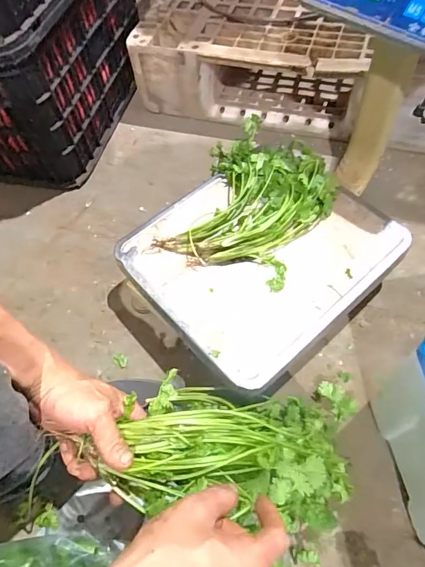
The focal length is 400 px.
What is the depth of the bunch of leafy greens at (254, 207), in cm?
57.9
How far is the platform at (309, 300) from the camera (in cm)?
56.3
